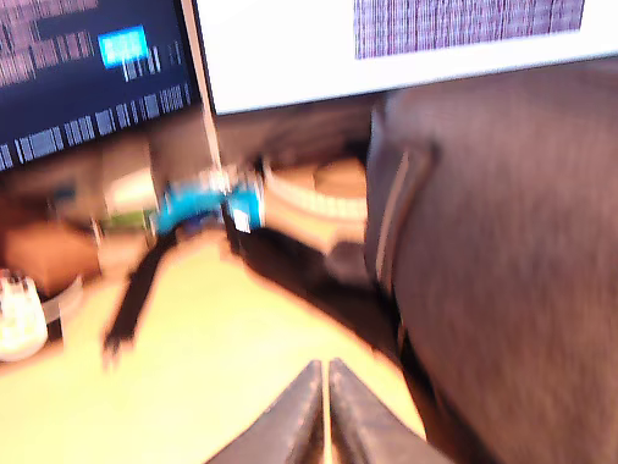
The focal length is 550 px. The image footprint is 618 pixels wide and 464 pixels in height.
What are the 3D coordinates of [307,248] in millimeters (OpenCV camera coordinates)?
(-2, 17, 567)

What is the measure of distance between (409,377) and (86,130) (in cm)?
35.5

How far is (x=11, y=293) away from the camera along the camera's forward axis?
1.636ft

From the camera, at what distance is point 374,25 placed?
59.6cm

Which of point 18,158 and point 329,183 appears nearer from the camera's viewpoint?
point 18,158

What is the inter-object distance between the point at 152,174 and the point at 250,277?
164 millimetres

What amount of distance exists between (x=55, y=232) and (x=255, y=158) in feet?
0.92

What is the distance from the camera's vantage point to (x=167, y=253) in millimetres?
577

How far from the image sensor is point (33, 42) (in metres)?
0.45

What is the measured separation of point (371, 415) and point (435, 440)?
312mm

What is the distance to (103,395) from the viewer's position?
0.42 meters

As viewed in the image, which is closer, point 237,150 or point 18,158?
point 18,158

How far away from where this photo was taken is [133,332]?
47.9cm

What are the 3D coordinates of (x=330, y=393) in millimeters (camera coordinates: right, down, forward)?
(4, 33, 113)

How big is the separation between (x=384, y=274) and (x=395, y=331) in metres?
0.05

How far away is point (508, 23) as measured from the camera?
2.085 ft

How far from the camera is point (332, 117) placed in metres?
0.74

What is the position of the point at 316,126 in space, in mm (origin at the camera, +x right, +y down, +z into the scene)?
(10, -140, 738)

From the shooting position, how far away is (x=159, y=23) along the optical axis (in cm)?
52.7

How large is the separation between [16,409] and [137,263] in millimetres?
183
